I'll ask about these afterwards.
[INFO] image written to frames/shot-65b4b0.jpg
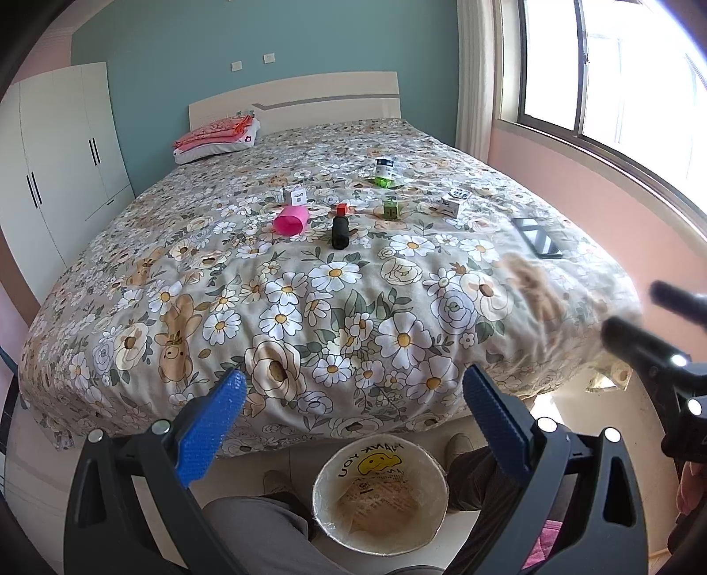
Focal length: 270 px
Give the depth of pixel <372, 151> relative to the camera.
Approx. 112.6 cm.

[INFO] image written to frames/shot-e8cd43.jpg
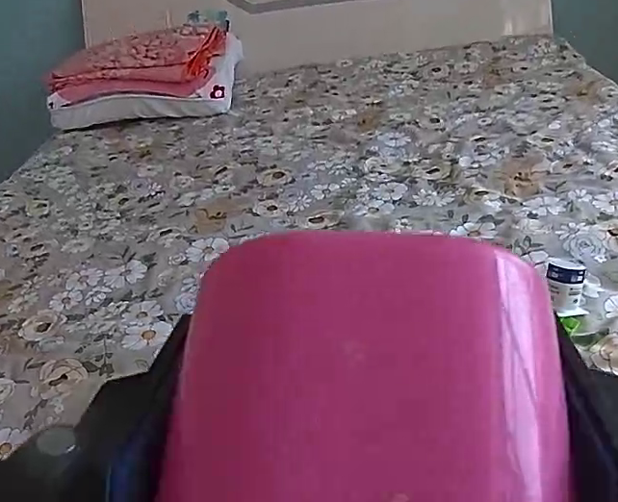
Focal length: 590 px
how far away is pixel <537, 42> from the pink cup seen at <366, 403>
Approx. 209.5 cm.

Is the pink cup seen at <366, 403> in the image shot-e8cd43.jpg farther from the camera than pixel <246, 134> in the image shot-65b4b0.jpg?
No.

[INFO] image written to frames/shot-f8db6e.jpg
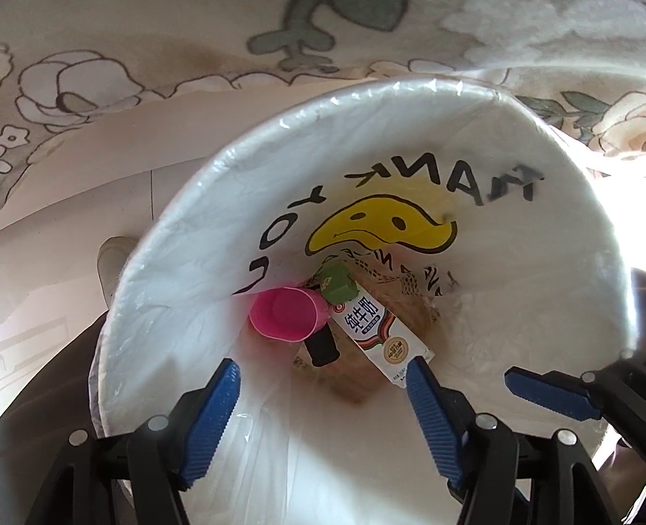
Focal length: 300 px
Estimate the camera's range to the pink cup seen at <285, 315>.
Approx. 27.1 cm.

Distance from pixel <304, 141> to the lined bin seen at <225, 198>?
Approx. 2.9 cm.

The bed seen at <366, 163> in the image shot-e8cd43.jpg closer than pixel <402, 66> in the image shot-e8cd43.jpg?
Yes.

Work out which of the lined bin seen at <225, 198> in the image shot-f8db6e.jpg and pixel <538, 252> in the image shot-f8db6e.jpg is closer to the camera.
The lined bin seen at <225, 198> in the image shot-f8db6e.jpg.

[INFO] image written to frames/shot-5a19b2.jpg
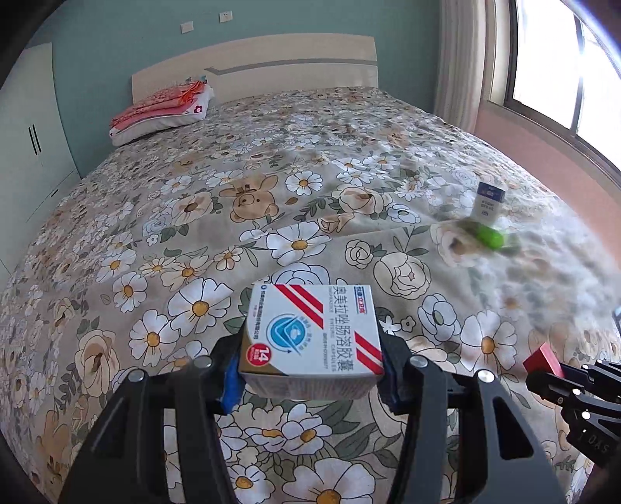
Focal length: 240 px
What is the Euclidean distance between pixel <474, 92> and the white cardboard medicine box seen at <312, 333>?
Approx. 182.2 cm.

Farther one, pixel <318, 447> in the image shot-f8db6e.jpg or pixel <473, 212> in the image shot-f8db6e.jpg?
Pixel <318, 447> in the image shot-f8db6e.jpg.

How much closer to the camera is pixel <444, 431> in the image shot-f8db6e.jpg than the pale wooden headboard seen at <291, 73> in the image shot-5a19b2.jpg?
117.2 cm.

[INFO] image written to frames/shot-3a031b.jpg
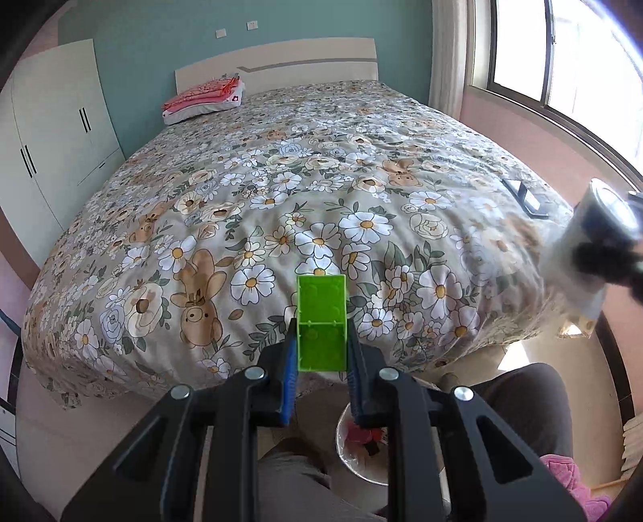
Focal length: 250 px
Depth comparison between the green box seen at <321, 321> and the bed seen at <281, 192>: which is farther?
The bed.

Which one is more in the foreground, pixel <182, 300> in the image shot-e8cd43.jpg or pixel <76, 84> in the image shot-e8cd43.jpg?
Pixel <182, 300> in the image shot-e8cd43.jpg.

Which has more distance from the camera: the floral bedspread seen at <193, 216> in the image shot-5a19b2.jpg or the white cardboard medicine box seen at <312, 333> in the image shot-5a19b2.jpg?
The floral bedspread.

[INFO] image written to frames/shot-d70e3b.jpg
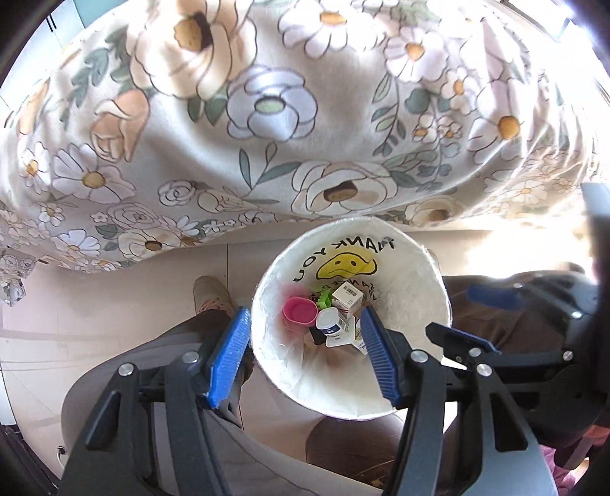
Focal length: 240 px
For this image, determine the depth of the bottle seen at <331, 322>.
Approx. 40.2 cm.

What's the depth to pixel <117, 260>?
Approx. 23.9 cm.

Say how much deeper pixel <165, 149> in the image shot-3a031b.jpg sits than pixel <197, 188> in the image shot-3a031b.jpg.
Approx. 43.4 cm.

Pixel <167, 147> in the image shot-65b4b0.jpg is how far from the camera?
Approx. 176.4 cm.

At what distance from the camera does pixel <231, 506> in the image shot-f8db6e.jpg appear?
Approx. 11.3 cm.

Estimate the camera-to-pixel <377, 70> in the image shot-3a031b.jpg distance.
Approx. 162.8 cm.

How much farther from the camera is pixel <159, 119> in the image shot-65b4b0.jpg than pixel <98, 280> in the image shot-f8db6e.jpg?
123.2 cm.

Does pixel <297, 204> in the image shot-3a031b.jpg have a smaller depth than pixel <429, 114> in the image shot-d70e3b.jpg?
No.

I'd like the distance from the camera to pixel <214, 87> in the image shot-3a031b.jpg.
Approx. 130.2 cm.

